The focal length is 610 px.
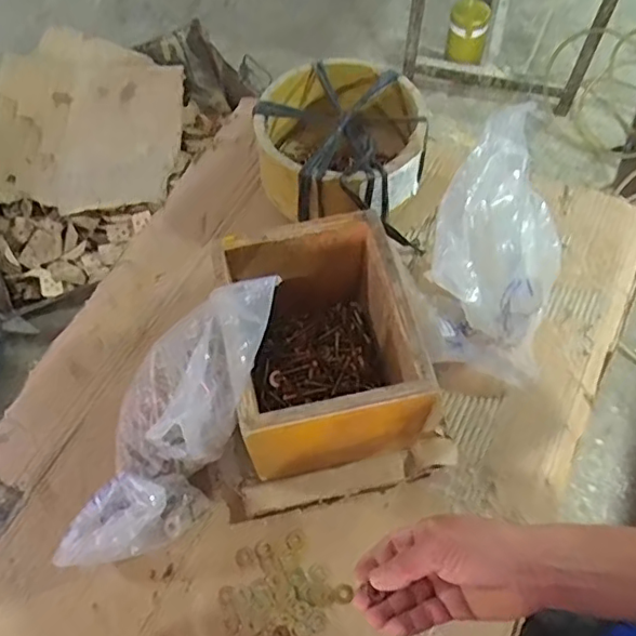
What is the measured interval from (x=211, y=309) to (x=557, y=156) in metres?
1.484

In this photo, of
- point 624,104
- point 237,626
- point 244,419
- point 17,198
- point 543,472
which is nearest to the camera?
point 244,419

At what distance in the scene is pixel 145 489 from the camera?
562mm

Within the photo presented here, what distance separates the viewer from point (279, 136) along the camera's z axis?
2.700ft

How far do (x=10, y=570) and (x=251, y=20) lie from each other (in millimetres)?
1888

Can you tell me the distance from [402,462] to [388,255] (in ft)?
0.767

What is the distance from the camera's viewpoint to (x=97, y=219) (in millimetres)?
1567

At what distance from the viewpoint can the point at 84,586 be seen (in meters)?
0.617

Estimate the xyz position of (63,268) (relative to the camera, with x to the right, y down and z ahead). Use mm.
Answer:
(-642, -124, 1545)

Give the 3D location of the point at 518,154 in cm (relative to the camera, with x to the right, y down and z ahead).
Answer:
(18.7, -15.2, 57.0)

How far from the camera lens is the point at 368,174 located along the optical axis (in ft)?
2.413

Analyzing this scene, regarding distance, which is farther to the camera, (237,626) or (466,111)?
(466,111)

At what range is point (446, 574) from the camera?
45.4 cm

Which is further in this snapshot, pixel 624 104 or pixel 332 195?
pixel 624 104

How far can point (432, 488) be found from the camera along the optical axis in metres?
0.659

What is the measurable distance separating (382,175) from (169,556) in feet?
1.596

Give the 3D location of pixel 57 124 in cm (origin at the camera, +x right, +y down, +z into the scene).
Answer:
(-68.3, -50.7, 161.0)

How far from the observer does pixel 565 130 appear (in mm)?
1774

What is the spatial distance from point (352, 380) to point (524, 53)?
1.685 m

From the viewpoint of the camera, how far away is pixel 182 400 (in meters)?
0.495

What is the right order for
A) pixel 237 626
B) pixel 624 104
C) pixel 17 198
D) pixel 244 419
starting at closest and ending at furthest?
pixel 244 419
pixel 237 626
pixel 17 198
pixel 624 104

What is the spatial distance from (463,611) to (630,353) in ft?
4.033

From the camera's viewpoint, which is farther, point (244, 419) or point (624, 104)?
point (624, 104)
